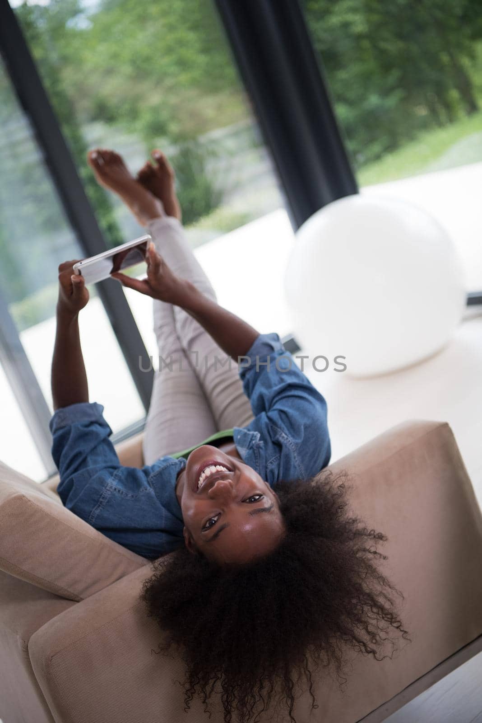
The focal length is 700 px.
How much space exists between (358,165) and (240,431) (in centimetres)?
259

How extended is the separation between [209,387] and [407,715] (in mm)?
1070

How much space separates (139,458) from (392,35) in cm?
249

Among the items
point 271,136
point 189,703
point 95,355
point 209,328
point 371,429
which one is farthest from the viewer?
point 271,136

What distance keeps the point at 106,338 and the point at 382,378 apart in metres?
1.30

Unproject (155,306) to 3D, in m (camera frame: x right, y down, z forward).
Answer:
(-0.30, -0.19, 2.46)

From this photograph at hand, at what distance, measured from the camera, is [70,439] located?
67.7 inches

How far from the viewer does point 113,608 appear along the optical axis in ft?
3.93

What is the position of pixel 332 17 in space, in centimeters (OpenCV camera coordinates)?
(47, -177, 360)

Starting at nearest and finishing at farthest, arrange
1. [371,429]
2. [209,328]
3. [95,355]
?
[209,328] → [371,429] → [95,355]

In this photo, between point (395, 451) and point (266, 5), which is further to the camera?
point (266, 5)

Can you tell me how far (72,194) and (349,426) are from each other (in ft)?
5.31

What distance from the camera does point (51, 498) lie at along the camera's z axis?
159 cm

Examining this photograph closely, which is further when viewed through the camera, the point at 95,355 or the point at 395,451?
the point at 95,355

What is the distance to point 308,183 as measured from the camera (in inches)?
156

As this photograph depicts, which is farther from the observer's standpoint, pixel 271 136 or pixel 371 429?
pixel 271 136

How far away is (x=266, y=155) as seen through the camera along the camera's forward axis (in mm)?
3959

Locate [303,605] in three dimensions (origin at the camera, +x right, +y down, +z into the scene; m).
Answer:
(0.10, 0.41, 1.17)

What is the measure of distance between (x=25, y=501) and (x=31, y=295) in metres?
2.00

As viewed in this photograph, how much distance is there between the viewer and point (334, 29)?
11.9ft

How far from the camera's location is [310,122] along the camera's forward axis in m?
3.86

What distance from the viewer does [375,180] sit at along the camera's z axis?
3781 mm

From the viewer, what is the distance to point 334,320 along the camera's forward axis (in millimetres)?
2930
